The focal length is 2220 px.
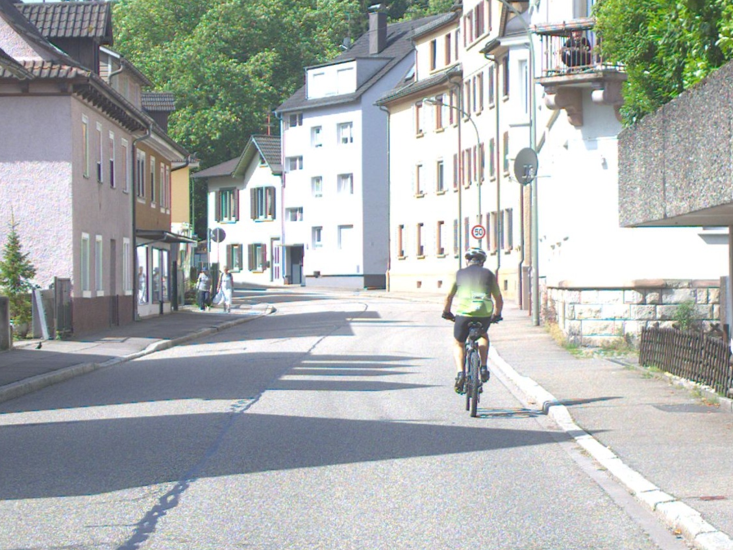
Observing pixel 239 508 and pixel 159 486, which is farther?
pixel 159 486

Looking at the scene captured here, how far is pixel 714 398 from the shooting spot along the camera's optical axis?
23.8m

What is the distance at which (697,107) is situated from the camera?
24823mm

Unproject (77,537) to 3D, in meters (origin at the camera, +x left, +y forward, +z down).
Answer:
(1.65, 12.69, 1.49)

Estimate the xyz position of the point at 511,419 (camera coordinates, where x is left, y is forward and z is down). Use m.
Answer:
(-1.49, 22.71, 1.46)

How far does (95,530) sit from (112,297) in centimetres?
3916

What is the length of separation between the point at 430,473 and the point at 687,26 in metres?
10.0

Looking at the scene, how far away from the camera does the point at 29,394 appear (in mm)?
29126

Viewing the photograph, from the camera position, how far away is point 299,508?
14146 millimetres

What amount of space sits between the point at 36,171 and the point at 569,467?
32.8 metres

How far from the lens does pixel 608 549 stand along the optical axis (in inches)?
482

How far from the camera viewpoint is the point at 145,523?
13.3 m

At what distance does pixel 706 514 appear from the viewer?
1354cm

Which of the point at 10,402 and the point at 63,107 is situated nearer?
the point at 10,402

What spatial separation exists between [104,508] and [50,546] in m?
2.05

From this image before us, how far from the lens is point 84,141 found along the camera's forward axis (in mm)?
48742

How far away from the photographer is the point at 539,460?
59.3 ft

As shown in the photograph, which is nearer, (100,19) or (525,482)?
(525,482)

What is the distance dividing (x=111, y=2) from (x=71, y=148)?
449 inches

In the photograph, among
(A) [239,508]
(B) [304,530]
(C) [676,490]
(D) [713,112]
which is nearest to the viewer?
(B) [304,530]

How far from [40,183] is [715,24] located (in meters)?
27.2

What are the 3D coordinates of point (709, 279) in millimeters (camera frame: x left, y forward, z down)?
(-5967, 38684, 78)

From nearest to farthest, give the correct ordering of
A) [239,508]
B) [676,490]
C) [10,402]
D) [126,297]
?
[239,508] < [676,490] < [10,402] < [126,297]
